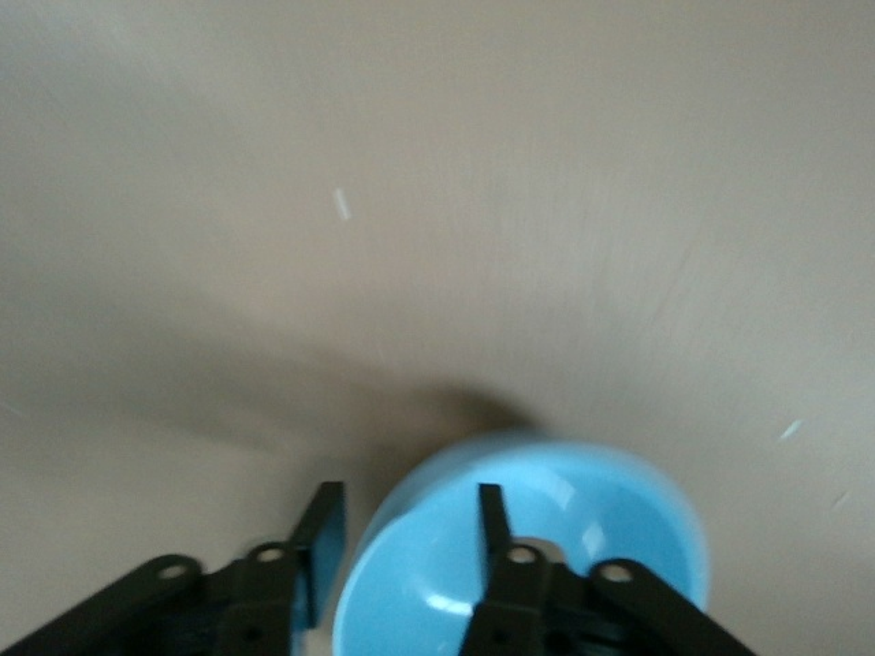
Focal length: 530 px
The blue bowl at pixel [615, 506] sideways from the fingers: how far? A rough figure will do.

right: 7 cm

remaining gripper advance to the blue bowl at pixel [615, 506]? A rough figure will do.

approximately 2 cm

